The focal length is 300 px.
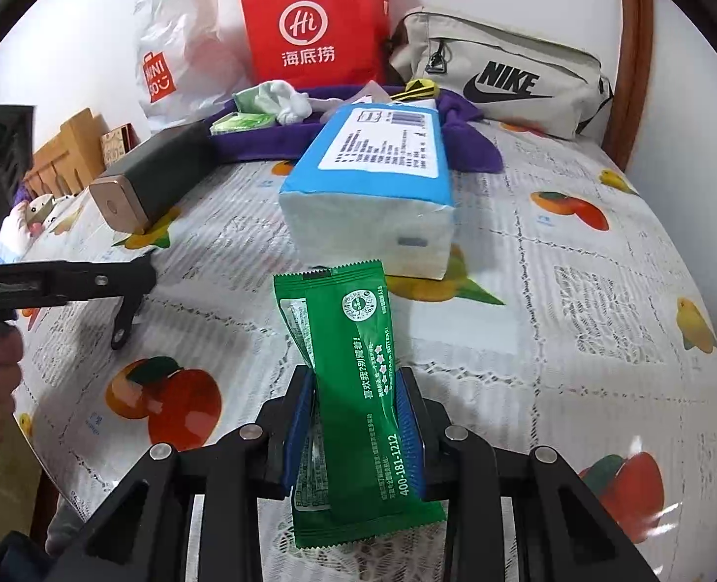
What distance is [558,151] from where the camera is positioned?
1.062 feet

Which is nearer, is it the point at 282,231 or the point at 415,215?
the point at 415,215

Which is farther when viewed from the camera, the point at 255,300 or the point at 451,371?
the point at 255,300

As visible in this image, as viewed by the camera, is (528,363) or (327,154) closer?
(528,363)

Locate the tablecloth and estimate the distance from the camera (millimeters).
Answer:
(568, 269), 176 millimeters

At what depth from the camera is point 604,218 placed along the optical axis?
0.22m

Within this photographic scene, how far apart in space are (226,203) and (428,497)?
0.869 feet

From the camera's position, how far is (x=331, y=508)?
0.09 m

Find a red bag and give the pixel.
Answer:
(318,28)

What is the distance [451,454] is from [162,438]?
135mm

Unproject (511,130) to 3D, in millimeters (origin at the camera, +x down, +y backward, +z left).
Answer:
(-239, -363, -227)

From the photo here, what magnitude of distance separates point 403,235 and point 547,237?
0.13 metres

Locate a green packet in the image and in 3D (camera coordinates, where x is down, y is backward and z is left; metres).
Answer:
(347, 382), at (0.037, -0.119, 0.004)

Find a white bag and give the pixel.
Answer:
[175,57]

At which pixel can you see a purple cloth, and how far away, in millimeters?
(268, 135), 271 millimeters

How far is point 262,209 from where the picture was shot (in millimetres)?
234

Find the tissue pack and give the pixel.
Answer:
[372,180]

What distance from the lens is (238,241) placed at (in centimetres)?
20.7

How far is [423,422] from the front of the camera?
0.08m

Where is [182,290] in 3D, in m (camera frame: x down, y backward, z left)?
(-0.001, -0.178, 0.117)

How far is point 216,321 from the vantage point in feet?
0.53

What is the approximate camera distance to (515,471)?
63 mm

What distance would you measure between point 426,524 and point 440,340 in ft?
0.29
